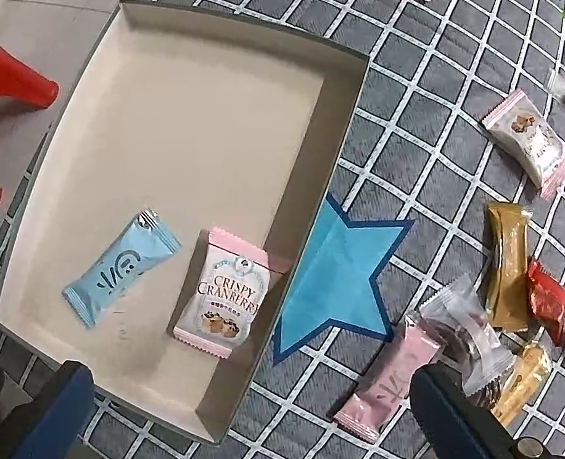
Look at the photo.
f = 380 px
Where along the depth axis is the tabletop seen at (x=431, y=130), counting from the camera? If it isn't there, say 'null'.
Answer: In camera coordinates, the tabletop seen at (x=431, y=130) has a depth of 25.7 cm.
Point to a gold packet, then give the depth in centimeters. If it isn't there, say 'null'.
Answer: (x=508, y=266), 23.5 cm
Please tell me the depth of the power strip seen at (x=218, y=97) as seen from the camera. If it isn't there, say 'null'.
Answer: null
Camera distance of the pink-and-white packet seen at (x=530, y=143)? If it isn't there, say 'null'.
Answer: The pink-and-white packet seen at (x=530, y=143) lies at roughly 23.9 cm from the camera.
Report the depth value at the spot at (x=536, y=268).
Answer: The distance from the camera to the spot at (x=536, y=268) is 23.8 cm.
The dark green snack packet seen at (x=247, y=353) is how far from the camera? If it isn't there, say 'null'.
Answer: null
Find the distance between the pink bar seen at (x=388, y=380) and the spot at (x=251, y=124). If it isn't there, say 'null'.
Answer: The vector from the pink bar seen at (x=388, y=380) to the spot at (x=251, y=124) has a length of 19.8 cm.
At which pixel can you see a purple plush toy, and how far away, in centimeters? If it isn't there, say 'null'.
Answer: null
